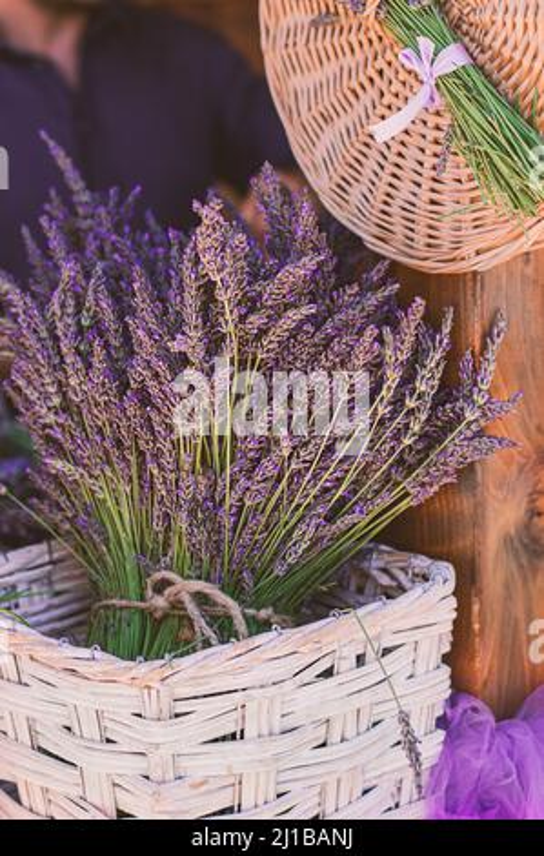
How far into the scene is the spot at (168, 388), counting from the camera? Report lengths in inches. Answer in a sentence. As far as I can tell, the spot at (168, 388) is 42.9 in from the camera.
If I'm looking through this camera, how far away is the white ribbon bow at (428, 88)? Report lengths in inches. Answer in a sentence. The z-distance from the camera to the white ribbon bow at (428, 88) is 42.8 in.
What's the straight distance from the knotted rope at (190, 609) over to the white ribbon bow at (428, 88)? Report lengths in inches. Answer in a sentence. The 3D distance between the knotted rope at (190, 609) and the white ribbon bow at (428, 88) comes to 15.0 in.
